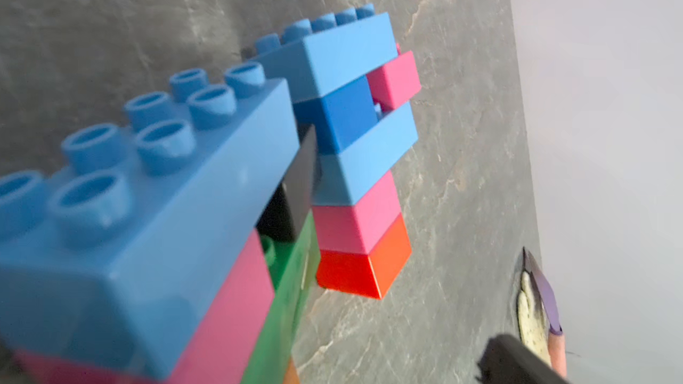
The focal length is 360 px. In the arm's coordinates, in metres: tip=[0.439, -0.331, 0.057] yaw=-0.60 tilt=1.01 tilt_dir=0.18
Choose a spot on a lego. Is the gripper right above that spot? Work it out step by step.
Lego: at (322, 54)
Spot straight below the gripper: (218, 328)
Error right in the image ≈ 0.013 m
Error up in the image ≈ 0.085 m
Image right, in the arm's axes = (cos(yaw), sin(yaw)) = (cos(-0.60), sin(-0.60)) = (0.825, -0.565)
Image up, in the arm's axes = (-sin(yaw), cos(yaw)) = (0.565, 0.825)
Move = error right · image right + error up · image up = 0.013 · (0.825, -0.565) + 0.085 · (0.565, 0.825) = (0.059, 0.063) m
Target = tip + move = (0.439, -0.331) + (0.059, 0.063) = (0.498, -0.268) m
Length of the move = √(0.059² + 0.063²) = 0.086 m
Lined up (within 0.02 m)? 0.086 ≥ 0.02, so no
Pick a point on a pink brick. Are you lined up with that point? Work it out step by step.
Pink brick: at (350, 227)
Spot straight below the gripper: (218, 328)
Error right in the image ≈ 0.036 m
Error up in the image ≈ 0.031 m
Image right, in the arm's axes = (cos(yaw), sin(yaw)) = (cos(-0.60), sin(-0.60)) = (0.825, -0.565)
Image up, in the arm's axes = (-sin(yaw), cos(yaw)) = (0.565, 0.825)
Move = error right · image right + error up · image up = 0.036 · (0.825, -0.565) + 0.031 · (0.565, 0.825) = (0.047, 0.005) m
Target = tip + move = (0.439, -0.331) + (0.047, 0.005) = (0.486, -0.326) m
Length of the move = √(0.047² + 0.005²) = 0.047 m
Lined up (within 0.02 m)? 0.047 ≥ 0.02, so no
